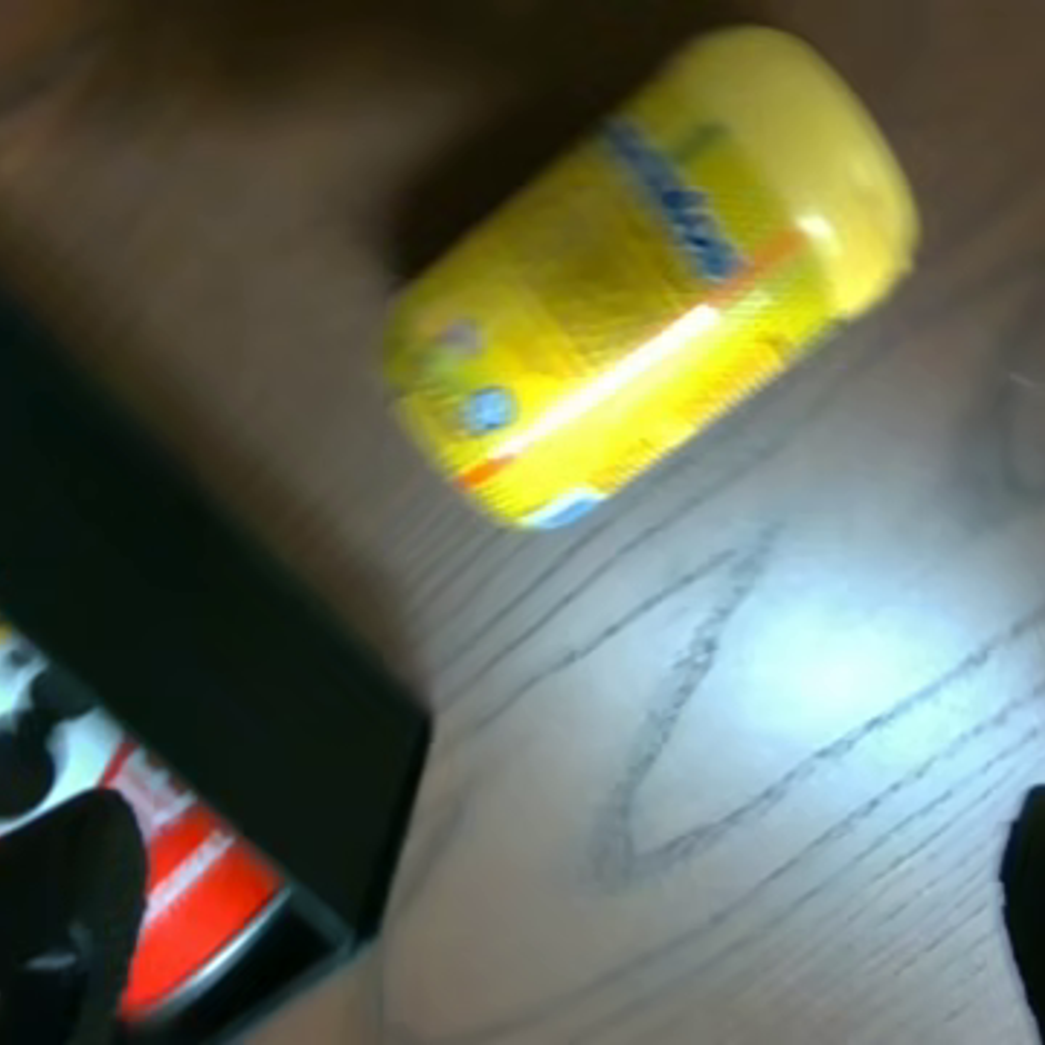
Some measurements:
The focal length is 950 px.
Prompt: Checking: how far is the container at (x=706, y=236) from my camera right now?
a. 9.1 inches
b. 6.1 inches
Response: b

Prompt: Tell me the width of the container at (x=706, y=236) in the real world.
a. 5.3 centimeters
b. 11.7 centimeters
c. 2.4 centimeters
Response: a

